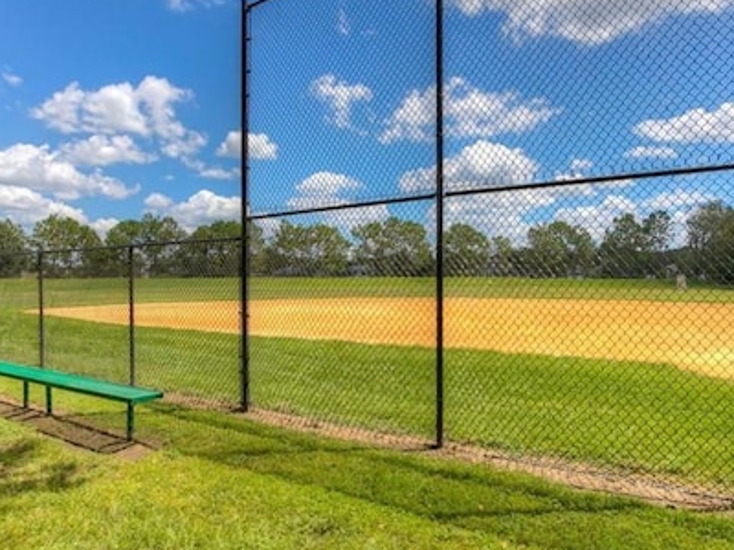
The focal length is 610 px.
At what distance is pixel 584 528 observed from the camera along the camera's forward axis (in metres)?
3.48

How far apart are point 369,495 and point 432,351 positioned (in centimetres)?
700

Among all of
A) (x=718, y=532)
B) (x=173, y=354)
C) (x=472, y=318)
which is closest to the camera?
(x=718, y=532)

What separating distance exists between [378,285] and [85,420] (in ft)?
11.0

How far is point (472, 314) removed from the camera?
59.0 ft

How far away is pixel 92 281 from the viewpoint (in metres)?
10.4

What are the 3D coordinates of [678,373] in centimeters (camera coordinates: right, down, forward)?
(435, 138, 841)

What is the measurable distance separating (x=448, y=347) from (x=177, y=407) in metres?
6.22

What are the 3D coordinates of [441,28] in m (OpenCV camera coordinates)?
(0.62, -2.04, 5.09)

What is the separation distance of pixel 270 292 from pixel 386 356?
3805 mm

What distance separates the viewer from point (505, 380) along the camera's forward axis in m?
8.13

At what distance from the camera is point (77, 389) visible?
6.00 m

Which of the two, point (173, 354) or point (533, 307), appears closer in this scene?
point (173, 354)

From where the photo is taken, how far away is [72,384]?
20.5 ft

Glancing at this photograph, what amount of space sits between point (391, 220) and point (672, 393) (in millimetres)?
4093

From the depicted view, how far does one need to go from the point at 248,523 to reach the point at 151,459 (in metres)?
1.68

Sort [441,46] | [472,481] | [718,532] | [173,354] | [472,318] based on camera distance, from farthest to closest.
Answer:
[472,318]
[173,354]
[441,46]
[472,481]
[718,532]

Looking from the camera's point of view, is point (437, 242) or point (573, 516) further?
point (437, 242)

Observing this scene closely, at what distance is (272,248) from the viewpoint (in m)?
6.82

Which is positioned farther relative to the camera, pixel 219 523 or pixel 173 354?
pixel 173 354

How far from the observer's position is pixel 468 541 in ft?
11.1

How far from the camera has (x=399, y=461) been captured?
4770mm

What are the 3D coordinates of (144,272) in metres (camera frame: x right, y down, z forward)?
(-3.21, -0.03, 8.80)
